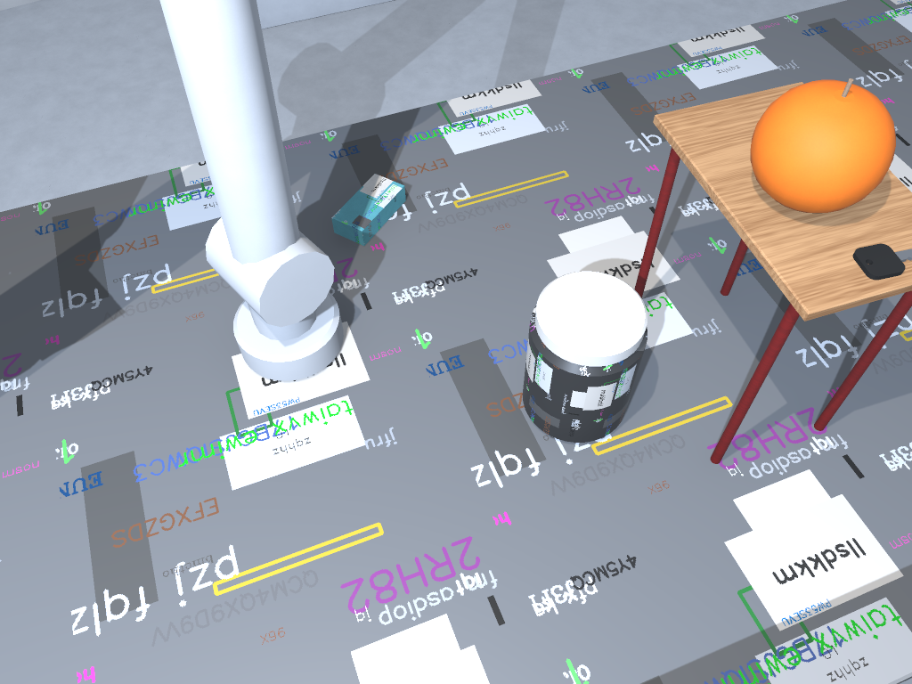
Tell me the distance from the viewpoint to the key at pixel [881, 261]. approximately 44.6 cm
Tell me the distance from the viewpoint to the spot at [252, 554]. approximately 56.4 cm
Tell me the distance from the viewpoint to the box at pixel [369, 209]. approximately 74.6 cm
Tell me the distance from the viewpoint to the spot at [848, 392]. approximately 57.5 cm
